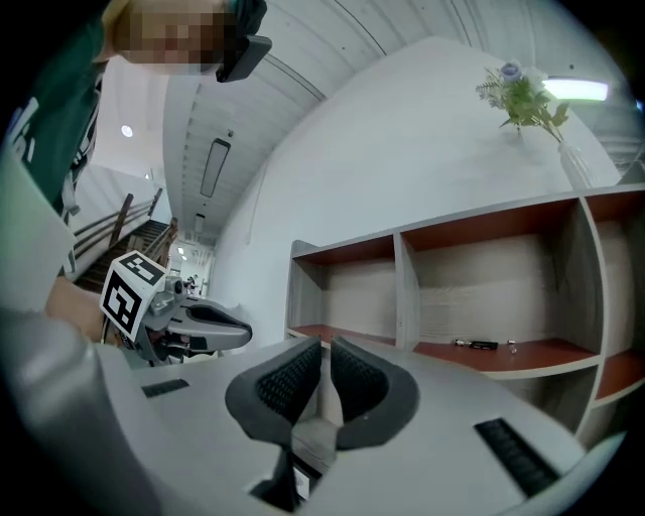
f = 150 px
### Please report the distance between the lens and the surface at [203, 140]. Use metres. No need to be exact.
around 1.4 meters

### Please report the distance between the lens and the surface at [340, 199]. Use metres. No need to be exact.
around 0.6 meters

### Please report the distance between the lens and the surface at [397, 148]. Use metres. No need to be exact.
around 0.4 meters

